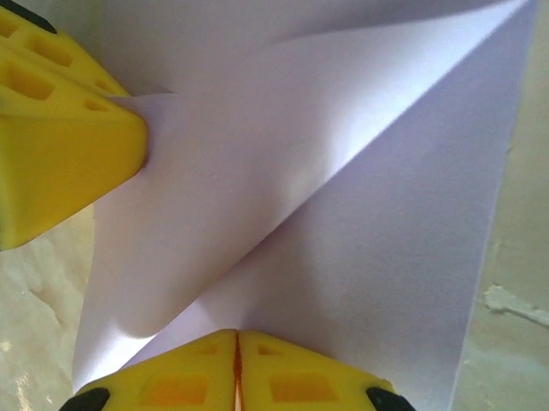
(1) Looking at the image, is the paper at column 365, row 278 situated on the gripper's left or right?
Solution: right
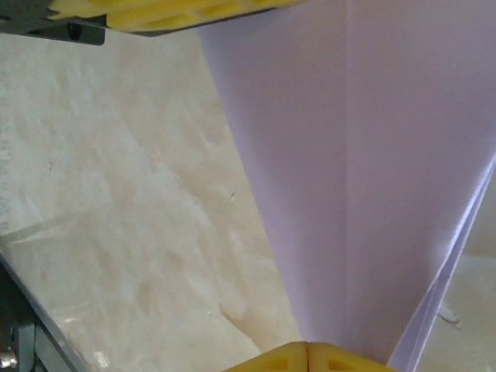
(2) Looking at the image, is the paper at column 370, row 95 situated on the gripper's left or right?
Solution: right
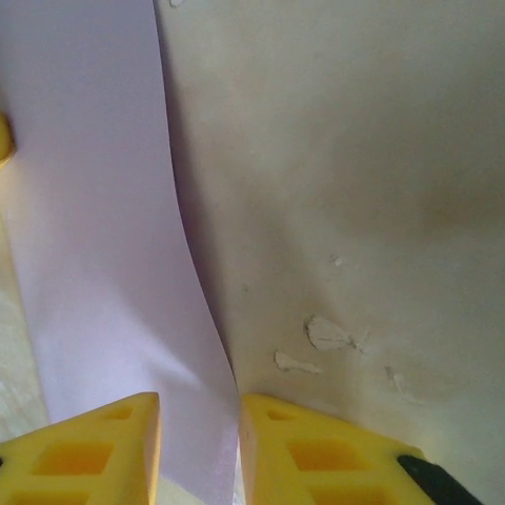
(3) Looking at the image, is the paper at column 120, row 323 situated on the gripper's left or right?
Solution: left
